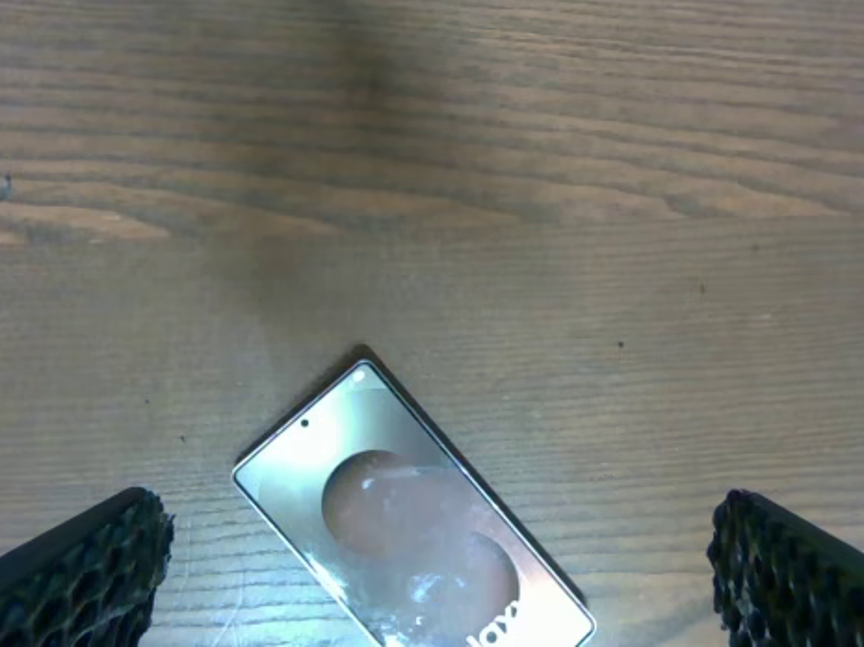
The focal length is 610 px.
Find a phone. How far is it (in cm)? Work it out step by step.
Location: (355, 478)
Opposite edges: (343, 607), (484, 488)
Size in the image = sqrt((484 - 343)^2 + (607 - 488)^2) = 185 px
Real size ≈ 7.9 cm
Distance from the camera = focal length * real size / size in the image = 610 * 7.9 / 185 = 26.0 cm
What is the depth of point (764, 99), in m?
0.323
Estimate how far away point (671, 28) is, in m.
0.317
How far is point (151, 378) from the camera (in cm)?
25.7
